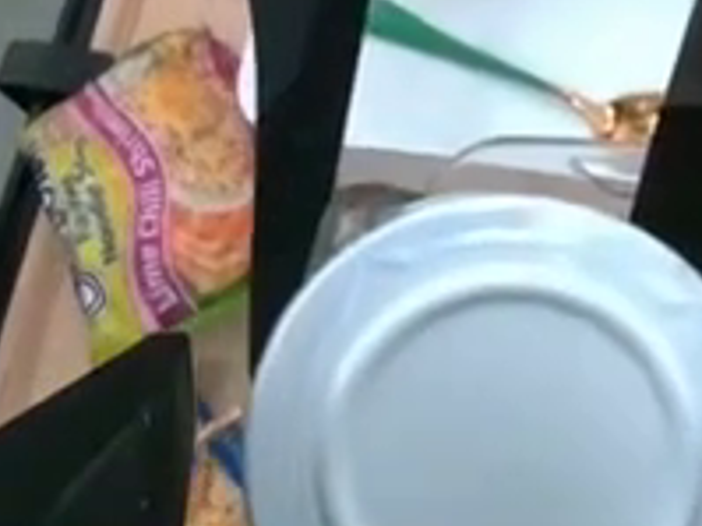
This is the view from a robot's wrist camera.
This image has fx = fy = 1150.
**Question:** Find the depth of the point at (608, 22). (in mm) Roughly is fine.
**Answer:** 486 mm

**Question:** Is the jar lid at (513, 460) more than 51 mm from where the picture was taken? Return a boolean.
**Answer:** True

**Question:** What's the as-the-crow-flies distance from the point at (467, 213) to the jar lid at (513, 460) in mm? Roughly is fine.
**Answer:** 21 mm

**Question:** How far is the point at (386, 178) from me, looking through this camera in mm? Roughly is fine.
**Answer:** 434 mm

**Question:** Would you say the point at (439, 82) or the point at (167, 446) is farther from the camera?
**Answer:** The point at (439, 82)

